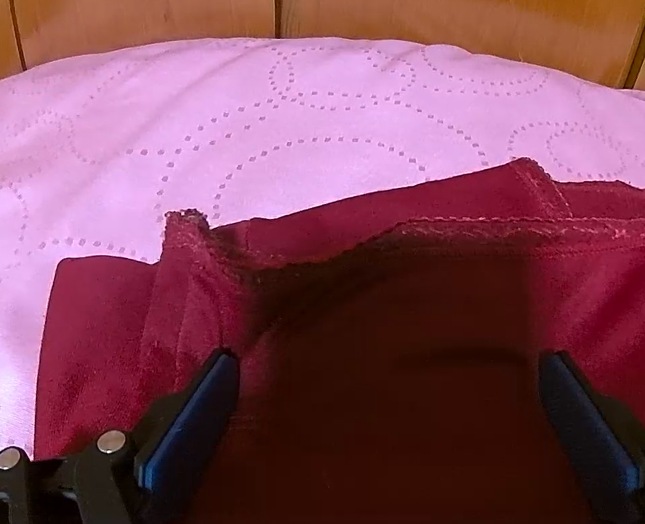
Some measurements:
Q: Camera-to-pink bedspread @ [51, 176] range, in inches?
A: 8.3 in
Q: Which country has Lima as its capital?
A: Peru
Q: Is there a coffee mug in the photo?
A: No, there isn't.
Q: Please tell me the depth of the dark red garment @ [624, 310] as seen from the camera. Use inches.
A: 4.9 in
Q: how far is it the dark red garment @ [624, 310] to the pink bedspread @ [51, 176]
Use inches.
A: 11.9 in
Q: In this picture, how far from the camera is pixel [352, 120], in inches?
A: 9.5 in
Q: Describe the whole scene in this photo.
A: A dark red piece of fabric with visible stitched seams lies on a pale pink cloth patterned with dotted curving lines. Two black and blue gripper fingers reach in from the bottom, and a shadow falls over the red fabric between them. Brown wood runs along the top edge.
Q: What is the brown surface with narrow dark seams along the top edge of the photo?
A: Wood paneling or boards
